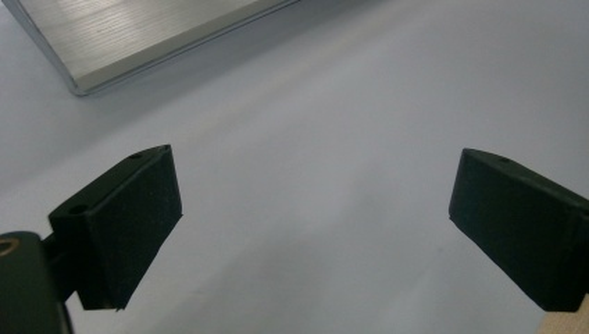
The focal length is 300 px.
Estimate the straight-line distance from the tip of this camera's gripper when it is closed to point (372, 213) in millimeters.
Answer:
53

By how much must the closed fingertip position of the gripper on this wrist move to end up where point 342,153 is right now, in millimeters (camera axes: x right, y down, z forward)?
(17, -10, 60)

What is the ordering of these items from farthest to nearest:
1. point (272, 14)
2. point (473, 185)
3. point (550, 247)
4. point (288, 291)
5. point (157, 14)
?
point (272, 14)
point (157, 14)
point (288, 291)
point (473, 185)
point (550, 247)

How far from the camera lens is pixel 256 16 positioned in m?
0.240

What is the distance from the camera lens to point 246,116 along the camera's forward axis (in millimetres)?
186

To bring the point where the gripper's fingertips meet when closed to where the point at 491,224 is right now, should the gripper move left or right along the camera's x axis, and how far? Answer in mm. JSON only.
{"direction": "right", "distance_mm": 42}

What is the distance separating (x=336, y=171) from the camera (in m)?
0.164

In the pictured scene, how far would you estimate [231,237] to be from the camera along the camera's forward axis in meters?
0.142

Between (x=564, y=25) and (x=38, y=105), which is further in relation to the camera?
(x=564, y=25)

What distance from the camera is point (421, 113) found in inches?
7.54

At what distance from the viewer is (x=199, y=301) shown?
0.413 ft

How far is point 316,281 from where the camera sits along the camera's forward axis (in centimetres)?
13.1

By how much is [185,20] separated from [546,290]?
0.242m

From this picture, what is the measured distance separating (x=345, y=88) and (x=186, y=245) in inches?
5.42

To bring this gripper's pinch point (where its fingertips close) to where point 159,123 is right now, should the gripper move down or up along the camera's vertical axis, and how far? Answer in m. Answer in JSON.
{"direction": "up", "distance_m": 0.029}

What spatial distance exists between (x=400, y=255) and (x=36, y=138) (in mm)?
210

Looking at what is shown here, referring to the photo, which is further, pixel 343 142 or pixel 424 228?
pixel 343 142

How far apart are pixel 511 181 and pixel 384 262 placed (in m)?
0.076

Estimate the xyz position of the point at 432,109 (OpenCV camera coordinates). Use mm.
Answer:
(89, -37, 194)

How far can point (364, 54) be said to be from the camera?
22.4 cm

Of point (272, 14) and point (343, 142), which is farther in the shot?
point (272, 14)

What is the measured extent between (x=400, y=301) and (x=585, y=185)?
128 millimetres

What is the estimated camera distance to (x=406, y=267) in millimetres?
135

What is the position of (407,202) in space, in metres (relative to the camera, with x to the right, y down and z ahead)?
(0.058, 0.018, 0.155)

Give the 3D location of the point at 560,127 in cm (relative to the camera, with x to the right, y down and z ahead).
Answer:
(16.7, -2.5, 18.8)

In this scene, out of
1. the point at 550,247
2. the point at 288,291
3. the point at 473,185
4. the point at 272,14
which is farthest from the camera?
the point at 272,14

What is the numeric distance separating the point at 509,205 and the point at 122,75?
21.9 centimetres
